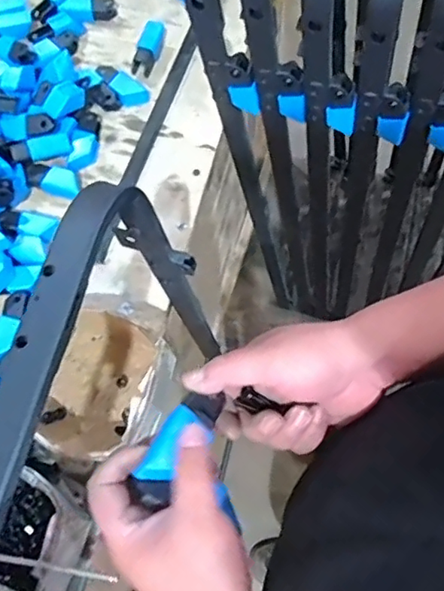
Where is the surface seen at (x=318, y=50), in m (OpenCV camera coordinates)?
(0.106, -0.269, 0.604)

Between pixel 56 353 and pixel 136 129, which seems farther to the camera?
pixel 136 129

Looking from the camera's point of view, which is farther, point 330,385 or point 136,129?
point 136,129

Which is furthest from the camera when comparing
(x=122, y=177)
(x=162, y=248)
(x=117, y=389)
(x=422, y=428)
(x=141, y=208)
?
(x=122, y=177)

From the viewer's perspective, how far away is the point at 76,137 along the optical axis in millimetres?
766

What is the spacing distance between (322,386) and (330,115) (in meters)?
0.408

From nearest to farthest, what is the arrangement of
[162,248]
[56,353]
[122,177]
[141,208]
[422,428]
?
[422,428] < [56,353] < [141,208] < [162,248] < [122,177]

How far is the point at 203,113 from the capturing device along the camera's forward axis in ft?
2.616

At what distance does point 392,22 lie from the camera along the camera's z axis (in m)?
0.554

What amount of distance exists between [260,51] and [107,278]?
33.6 cm

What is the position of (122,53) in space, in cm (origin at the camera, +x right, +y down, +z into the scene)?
(-15.4, -37.4, 85.0)

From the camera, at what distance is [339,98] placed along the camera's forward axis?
2.146ft

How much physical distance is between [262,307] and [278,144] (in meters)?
0.747

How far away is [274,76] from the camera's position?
65.9 cm

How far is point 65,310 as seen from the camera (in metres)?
0.371

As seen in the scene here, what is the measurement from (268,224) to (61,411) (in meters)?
0.519

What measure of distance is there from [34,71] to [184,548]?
2.312 ft

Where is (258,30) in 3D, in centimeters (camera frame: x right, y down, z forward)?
(4.0, -29.2, 60.5)

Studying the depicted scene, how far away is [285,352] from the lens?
392 mm

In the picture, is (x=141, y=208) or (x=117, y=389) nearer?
(x=141, y=208)

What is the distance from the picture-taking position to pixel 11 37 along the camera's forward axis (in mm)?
841

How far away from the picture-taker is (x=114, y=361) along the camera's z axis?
2.218ft

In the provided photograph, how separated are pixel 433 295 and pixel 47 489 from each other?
1.371 ft
